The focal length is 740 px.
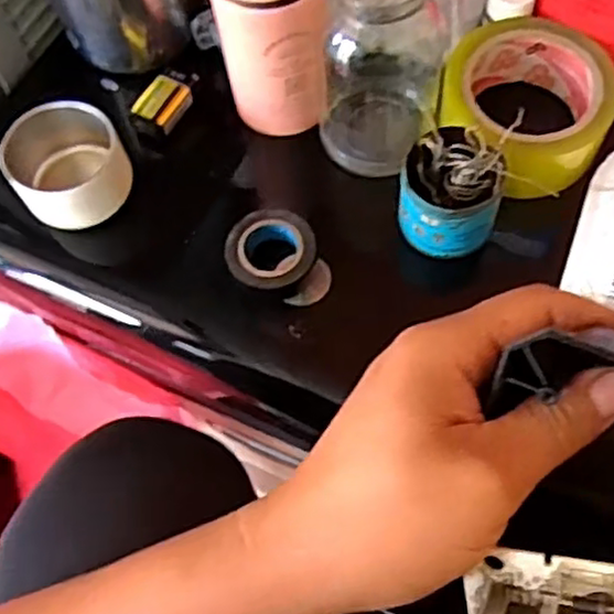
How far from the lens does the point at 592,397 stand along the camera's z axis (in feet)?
0.758

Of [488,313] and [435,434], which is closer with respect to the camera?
[435,434]

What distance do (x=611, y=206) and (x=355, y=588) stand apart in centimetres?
31.3

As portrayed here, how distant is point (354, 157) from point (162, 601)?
0.315m

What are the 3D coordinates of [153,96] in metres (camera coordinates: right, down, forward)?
(-0.097, -0.134, 0.492)

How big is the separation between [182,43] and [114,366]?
23.1cm

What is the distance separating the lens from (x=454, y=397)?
229 millimetres

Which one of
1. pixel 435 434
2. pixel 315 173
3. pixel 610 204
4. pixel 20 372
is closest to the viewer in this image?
pixel 435 434

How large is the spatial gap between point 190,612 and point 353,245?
1.176ft

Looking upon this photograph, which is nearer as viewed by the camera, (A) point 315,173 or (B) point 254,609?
(B) point 254,609

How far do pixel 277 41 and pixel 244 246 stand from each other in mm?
116

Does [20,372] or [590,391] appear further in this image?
[20,372]

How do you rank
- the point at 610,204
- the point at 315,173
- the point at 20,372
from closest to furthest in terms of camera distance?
1. the point at 610,204
2. the point at 315,173
3. the point at 20,372

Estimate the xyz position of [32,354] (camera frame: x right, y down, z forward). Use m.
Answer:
(-0.204, 0.037, 0.571)

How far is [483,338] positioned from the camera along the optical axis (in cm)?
23.8

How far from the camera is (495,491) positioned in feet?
0.691

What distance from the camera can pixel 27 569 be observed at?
0.350 meters

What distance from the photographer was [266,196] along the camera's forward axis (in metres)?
0.586

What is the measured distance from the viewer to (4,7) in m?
0.501

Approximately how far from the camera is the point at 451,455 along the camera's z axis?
0.214m

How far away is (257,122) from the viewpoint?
1.588 feet

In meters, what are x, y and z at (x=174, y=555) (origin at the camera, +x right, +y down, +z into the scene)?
(-0.042, 0.080, 0.238)

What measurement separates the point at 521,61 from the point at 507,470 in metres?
0.351
